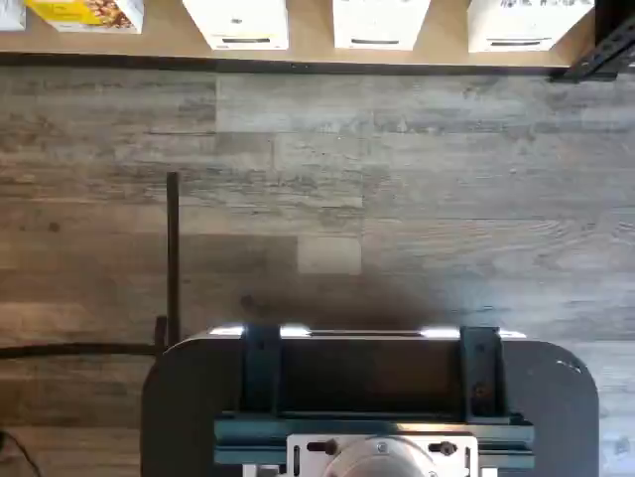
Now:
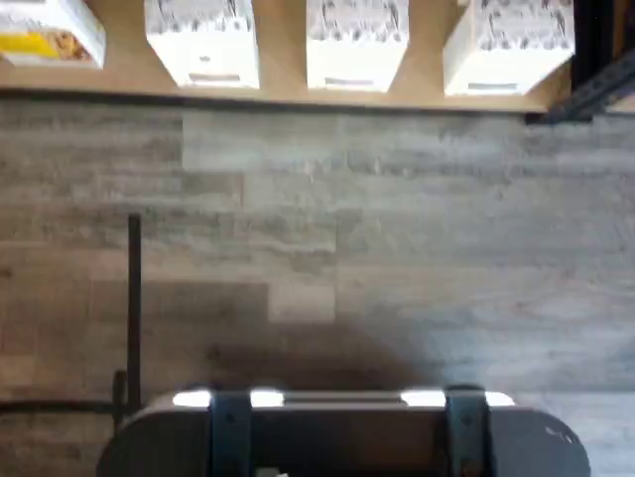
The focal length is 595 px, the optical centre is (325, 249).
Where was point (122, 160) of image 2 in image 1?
[160, 121]
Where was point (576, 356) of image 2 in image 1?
[597, 307]
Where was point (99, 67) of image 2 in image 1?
[138, 32]
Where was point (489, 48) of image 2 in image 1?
[510, 4]
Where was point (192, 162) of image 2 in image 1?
[226, 123]
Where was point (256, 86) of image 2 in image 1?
[285, 48]
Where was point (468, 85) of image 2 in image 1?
[492, 43]
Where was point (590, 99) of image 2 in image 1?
[613, 54]
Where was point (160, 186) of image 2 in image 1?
[196, 145]
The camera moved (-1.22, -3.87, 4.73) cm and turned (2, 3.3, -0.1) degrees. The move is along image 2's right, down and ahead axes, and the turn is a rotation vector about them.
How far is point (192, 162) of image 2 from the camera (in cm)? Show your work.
In image 1: (226, 123)
Lens distortion: small
Without the rotation = (226, 123) rotated by (-2, -3.3, 0.1) degrees = (191, 143)
Parallax in y = 143 - 162 = -19 px
Pixels from centre = 143 - 249 = -106 px
Depth = (focal length * move down - pixels from centre * move ahead) / parallax = (595 * (-3.87) - (-106) * 4.73) / (-19) = (-2302.65 - (-501.38)) / (-19) = -1801.27 / (-19) = 94.8 cm
